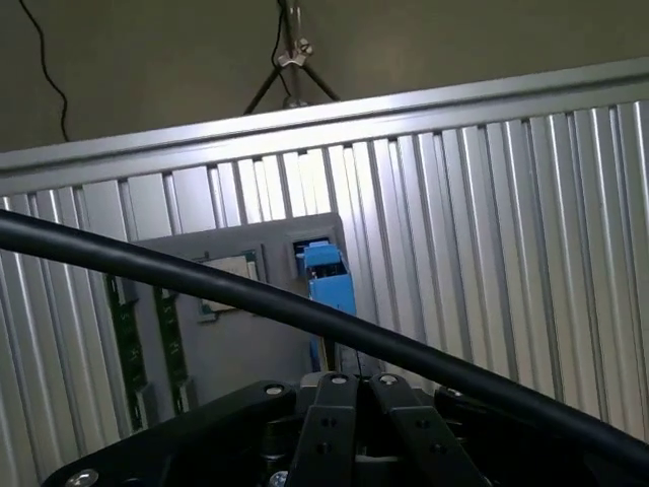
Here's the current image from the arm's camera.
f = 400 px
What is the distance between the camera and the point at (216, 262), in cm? 33.0 centimeters
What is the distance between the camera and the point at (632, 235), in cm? 36.2 centimeters
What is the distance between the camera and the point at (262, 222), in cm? 34.6 centimeters
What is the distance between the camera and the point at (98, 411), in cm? 35.4 centimeters
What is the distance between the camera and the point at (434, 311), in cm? 35.7 centimeters
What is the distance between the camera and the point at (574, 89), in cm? 35.9 centimeters
